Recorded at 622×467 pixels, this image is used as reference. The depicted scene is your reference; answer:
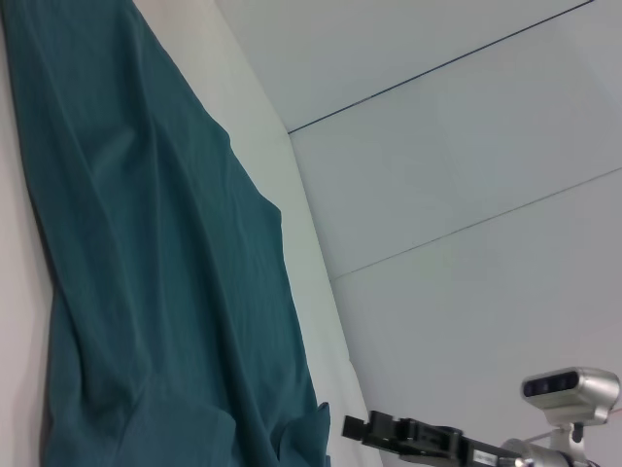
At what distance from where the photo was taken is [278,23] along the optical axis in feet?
3.663

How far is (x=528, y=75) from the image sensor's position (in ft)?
3.957

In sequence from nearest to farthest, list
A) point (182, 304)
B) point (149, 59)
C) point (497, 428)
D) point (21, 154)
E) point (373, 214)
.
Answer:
point (21, 154), point (182, 304), point (149, 59), point (497, 428), point (373, 214)

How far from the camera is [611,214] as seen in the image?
40.21 inches

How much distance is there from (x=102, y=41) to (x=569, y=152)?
0.902 m

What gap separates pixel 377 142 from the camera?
1.258 metres

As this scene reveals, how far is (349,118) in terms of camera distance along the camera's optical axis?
131.4 cm

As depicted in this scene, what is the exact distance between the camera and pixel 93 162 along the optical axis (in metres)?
0.369

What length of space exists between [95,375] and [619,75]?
3.835 feet

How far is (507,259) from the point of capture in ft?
3.434

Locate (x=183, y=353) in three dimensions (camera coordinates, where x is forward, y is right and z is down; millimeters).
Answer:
(386, -79, 75)

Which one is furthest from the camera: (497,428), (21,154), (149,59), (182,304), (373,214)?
(373,214)

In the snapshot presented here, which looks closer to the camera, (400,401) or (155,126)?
(155,126)

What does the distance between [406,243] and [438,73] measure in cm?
41.0

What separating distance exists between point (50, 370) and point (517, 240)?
0.934 meters

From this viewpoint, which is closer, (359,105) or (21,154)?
(21,154)

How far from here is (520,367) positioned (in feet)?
3.145

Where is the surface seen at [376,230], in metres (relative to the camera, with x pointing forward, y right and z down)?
(1.163, 0.141, -0.015)

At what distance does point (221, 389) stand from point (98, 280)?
0.155m

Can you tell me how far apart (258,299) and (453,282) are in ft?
1.810

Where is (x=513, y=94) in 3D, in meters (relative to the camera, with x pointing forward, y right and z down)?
(1.197, 0.419, -0.287)

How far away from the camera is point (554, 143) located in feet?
3.668
